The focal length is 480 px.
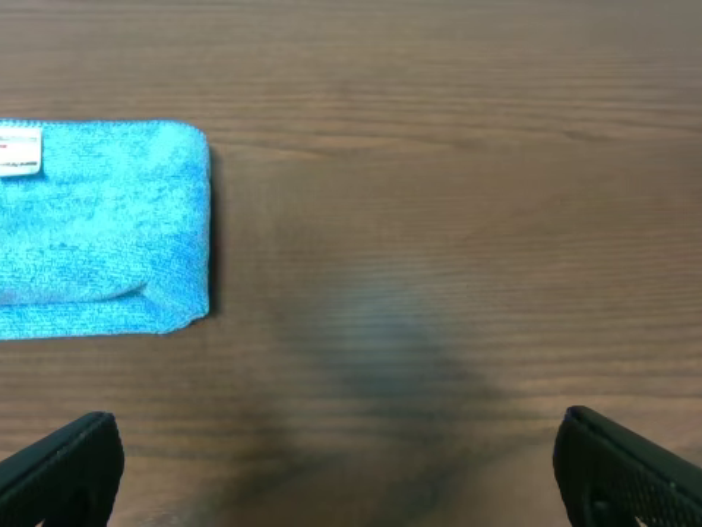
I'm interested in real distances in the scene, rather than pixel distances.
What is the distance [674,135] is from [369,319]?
0.856ft

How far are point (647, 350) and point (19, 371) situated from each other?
295mm

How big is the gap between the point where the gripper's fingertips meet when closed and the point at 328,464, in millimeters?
110

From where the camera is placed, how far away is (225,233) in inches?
10.33

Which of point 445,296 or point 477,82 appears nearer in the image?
point 445,296

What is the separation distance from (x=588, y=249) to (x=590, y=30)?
254mm

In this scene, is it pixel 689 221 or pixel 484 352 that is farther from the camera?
pixel 689 221

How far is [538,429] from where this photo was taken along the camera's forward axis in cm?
20.7

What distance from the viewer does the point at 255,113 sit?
0.33 metres

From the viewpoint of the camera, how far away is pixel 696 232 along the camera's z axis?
11.03 inches

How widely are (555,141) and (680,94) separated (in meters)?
0.12

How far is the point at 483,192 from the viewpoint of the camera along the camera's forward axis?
29.1 centimetres

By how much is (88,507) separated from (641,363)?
23.4 cm

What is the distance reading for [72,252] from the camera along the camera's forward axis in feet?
0.63

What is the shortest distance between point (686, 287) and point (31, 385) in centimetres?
32.7

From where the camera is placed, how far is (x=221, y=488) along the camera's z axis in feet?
0.61

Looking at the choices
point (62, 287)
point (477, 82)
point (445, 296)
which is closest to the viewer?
point (62, 287)

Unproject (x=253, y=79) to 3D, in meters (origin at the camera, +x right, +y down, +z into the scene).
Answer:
(-0.073, -0.137, 0.352)

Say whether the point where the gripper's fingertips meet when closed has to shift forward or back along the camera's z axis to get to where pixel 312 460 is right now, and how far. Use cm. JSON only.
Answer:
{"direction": "forward", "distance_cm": 9.9}

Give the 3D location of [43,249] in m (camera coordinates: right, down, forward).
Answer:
(-0.127, -0.006, 0.189)

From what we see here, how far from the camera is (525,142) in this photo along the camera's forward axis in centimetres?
32.1

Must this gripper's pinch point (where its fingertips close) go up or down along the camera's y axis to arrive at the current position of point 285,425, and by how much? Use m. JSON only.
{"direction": "down", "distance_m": 0.035}

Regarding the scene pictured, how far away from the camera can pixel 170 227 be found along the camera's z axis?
0.709 ft

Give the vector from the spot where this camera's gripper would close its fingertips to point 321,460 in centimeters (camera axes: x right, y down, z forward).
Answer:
(-0.7, 4.7, 9.9)

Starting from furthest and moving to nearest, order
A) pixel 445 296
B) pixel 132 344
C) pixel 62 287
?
pixel 445 296 > pixel 132 344 > pixel 62 287

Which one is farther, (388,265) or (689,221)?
(689,221)

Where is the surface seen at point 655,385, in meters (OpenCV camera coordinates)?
(0.139, 0.056, 0.222)
